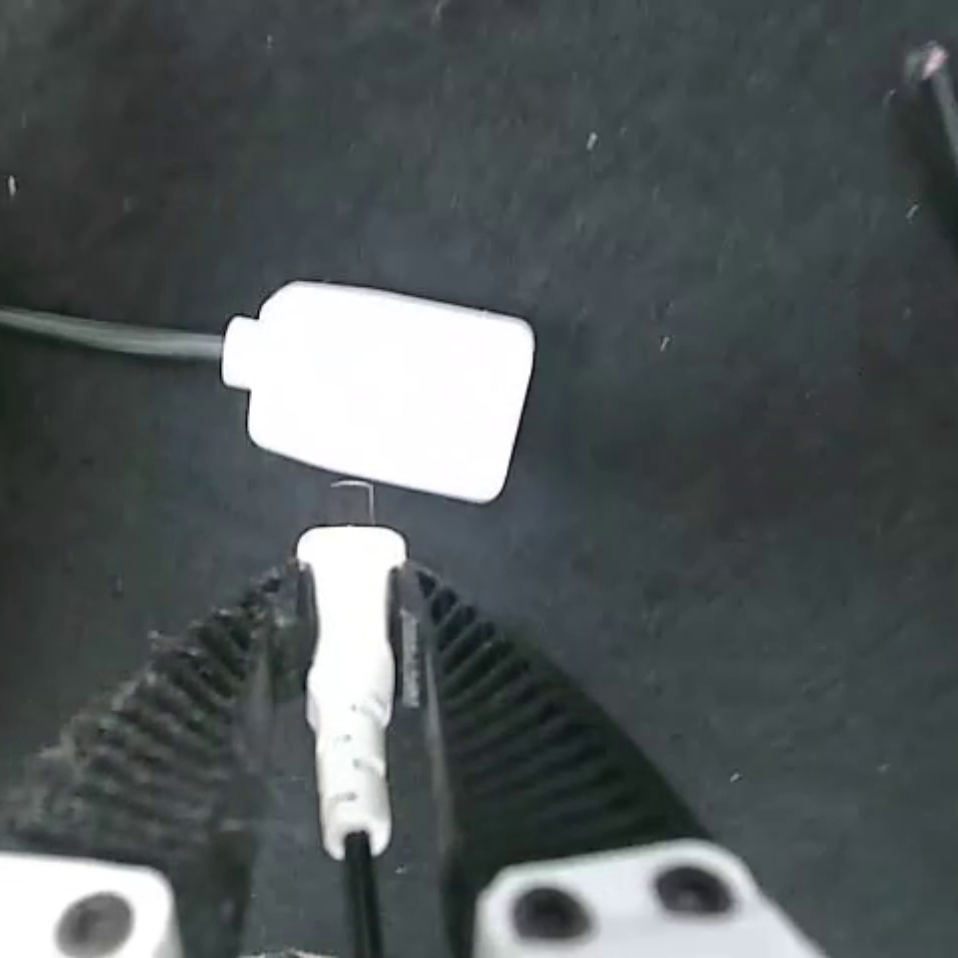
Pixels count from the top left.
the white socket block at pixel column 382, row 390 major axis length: 5.5 centimetres
